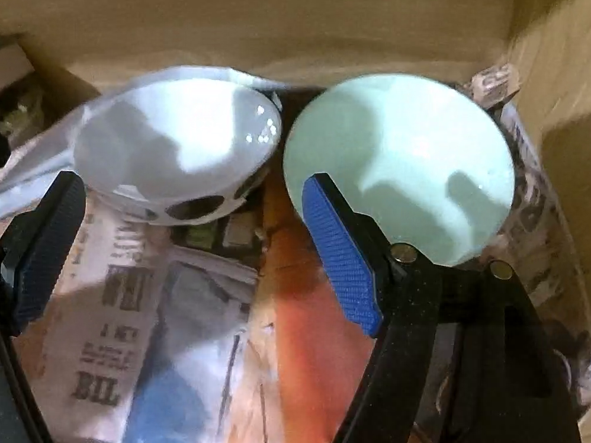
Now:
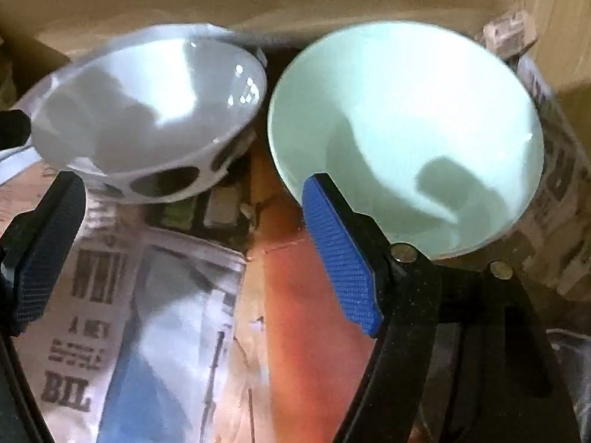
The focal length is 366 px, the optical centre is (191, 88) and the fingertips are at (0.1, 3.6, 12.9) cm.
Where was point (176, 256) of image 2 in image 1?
[199, 271]
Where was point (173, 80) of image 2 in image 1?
[196, 117]
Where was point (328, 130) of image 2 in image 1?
[336, 166]
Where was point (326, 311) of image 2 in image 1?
[330, 318]
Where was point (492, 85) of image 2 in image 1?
[475, 130]
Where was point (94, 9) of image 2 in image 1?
[124, 47]
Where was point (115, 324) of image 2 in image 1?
[143, 329]
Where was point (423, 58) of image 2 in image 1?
[419, 105]
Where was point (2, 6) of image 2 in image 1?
[35, 36]
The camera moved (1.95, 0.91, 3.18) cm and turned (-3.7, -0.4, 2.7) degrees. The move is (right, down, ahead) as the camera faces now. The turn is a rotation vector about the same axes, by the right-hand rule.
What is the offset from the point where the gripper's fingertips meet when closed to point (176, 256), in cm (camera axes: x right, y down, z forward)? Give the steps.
In image 1: (199, 271)
Lens distortion: too large to triangulate
Depth by eye ~ 18.9 cm
Right of the camera ~ -0.8 cm
Down from the camera ~ 9.4 cm
Offset = (right, down, depth) - fingertips = (-0.8, 9.4, 18.9) - (0.1, 3.6, 12.9) = (-0.9, 5.8, 6.0) cm
If I closed now, would that point be between the fingertips? no
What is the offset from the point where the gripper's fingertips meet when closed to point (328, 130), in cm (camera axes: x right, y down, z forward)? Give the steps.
In image 1: (336, 166)
Lens distortion: significant, but it mostly cancels in the depth
Corrected for the turn = (336, 166) rotated by (3.7, 0.4, -2.7) degrees = (340, 135)
Disparity in x = 340 - 328 = 12 px
Pixels from centre = 340 - 191 = 149 px
Depth = (focal length * move right - pixels from centre * move ahead) / disparity = (366 * 1.95 - 149 * 3.18) / 12 = (713.7 - 473.82) / 12 = 239.88 / 12 = 20.0 cm
Right of the camera ~ 7.9 cm
Down from the camera ~ 2.4 cm
Offset = (right, down, depth) - fingertips = (7.9, 2.4, 20.0) - (0.1, 3.6, 12.9) = (7.8, -1.2, 7.1) cm
If I closed now, would that point be between the fingertips? no
